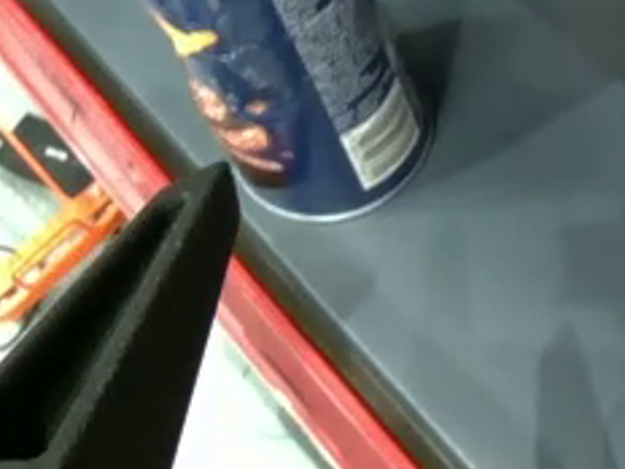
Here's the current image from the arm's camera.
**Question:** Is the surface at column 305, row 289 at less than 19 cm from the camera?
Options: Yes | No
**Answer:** No

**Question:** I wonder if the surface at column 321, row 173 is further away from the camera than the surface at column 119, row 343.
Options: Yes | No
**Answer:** Yes

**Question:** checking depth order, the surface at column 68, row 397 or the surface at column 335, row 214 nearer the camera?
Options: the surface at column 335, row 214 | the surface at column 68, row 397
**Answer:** the surface at column 68, row 397

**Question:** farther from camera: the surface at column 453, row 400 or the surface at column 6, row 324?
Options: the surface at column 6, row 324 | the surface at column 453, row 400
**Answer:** the surface at column 6, row 324

